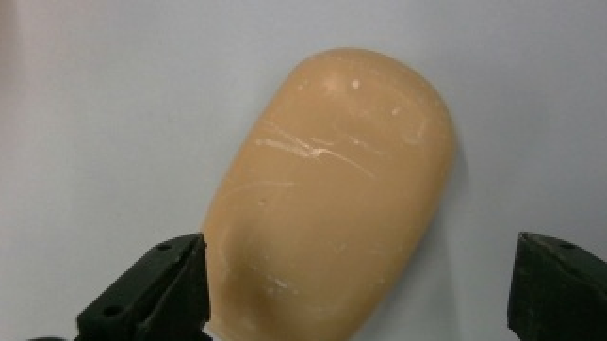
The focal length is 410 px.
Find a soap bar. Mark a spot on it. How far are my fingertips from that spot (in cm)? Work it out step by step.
Where the fingertips would meet: at (361, 253), depth ≈ 11.4 cm
Soap bar: at (327, 198), depth ≈ 11.5 cm
Forward = object depth - fingertip depth = 11.5 - 11.4 = 0.1 cm
Right of the fingertips ≈ -0.9 cm
Down from the fingertips ≈ -1.5 cm
Straight-line distance = √(forward² + right² + down²) = √(0.1² + (-0.9)² + (-1.5)²) = 1.8 cm
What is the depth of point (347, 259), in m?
0.114
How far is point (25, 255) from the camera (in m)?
0.150
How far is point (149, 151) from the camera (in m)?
0.145
